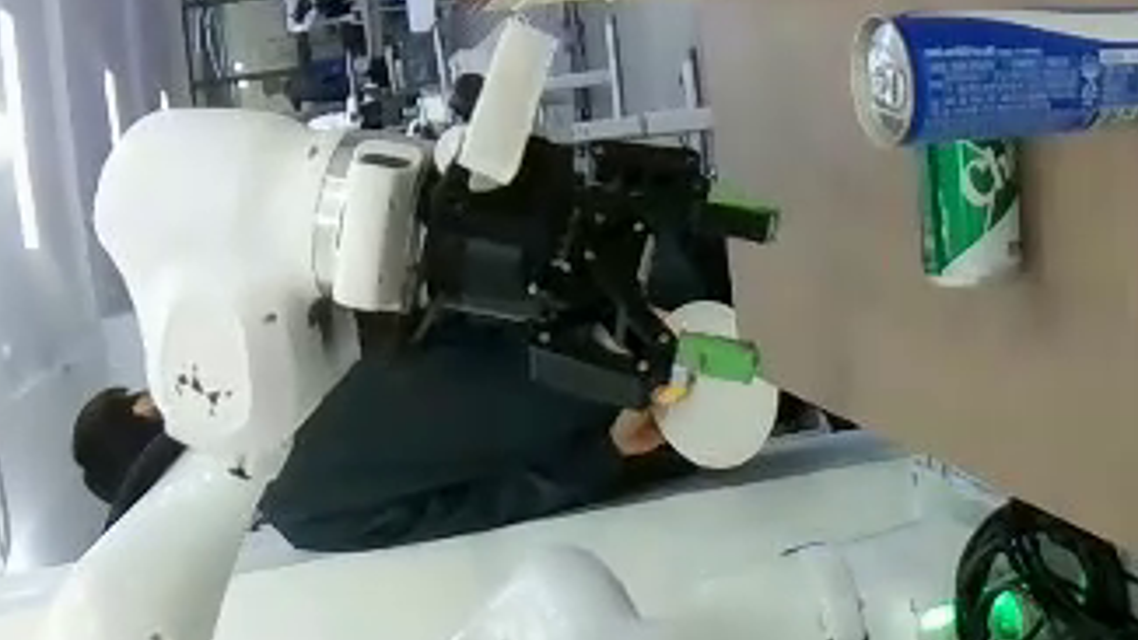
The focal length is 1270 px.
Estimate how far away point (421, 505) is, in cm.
182.4
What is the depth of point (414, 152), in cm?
57.2
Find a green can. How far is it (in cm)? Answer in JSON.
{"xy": [975, 197], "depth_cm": 61.2}
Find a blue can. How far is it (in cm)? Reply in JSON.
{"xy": [1059, 68], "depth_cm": 46.3}
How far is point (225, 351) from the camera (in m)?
0.62
